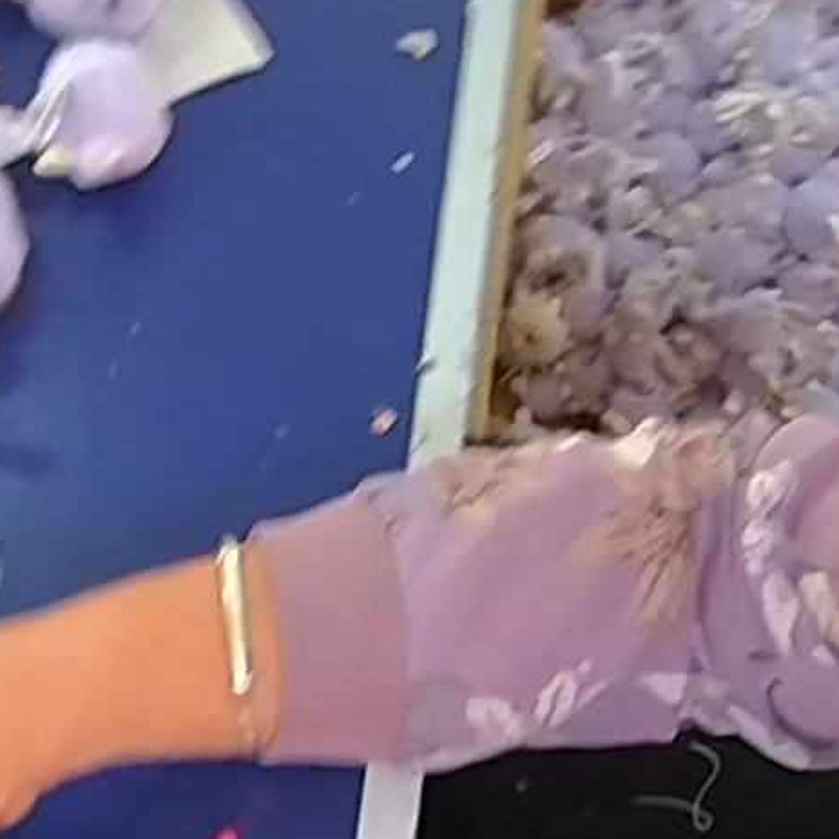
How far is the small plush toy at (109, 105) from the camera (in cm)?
49.2
